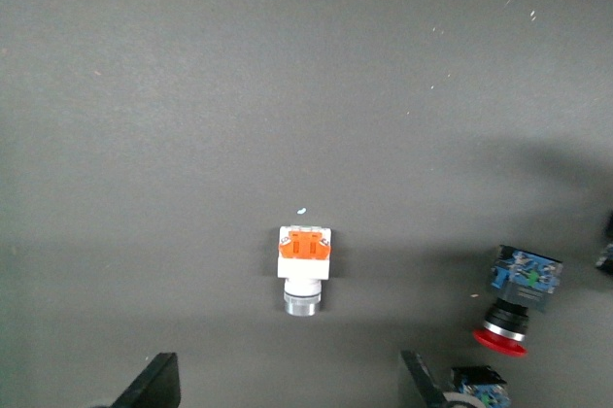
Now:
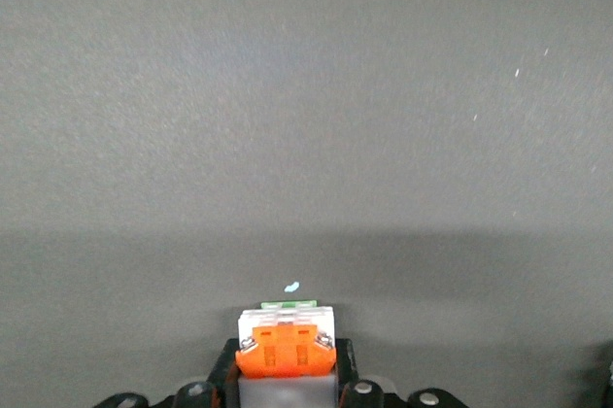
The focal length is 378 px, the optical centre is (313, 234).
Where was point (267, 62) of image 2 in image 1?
[289, 80]
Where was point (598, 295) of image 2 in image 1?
[484, 219]
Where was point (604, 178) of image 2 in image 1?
[485, 149]
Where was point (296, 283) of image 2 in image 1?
[304, 208]
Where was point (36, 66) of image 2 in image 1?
[160, 82]
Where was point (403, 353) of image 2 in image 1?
[367, 252]
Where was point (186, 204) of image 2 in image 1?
[241, 161]
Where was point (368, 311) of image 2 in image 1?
[346, 226]
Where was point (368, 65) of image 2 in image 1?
[346, 82]
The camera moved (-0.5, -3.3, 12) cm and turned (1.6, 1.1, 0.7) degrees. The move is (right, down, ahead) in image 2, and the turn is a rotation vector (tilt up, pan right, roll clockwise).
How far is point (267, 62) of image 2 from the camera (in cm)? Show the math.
Match in image 1: (289, 80)
Lens distortion: small
Corrected for the turn = (289, 80) rotated by (-1.6, -1.1, -0.7) degrees = (280, 92)
Parallax in y = 92 - 62 = 30 px
Pixels from centre = 92 - 234 = -142 px
Depth = (focal length * move down - pixels from centre * move ahead) / parallax = (378 * (-3.3) - (-142) * 12) / 30 = (-1247.4 - (-1704)) / 30 = 456.6 / 30 = 15.2 cm
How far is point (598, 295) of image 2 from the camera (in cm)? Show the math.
Match in image 1: (484, 219)
Lens distortion: small
Corrected for the turn = (484, 219) rotated by (-1.6, -1.1, -0.7) degrees = (475, 228)
Parallax in x = 475 - 598 = -123 px
Pixels from centre = 475 - 313 = 162 px
Depth = (focal length * move right - pixels from centre * move ahead) / parallax = (378 * (-0.5) - 162 * 12) / (-123) = (-189 - 1944) / (-123) = -2133 / (-123) = 17.3 cm
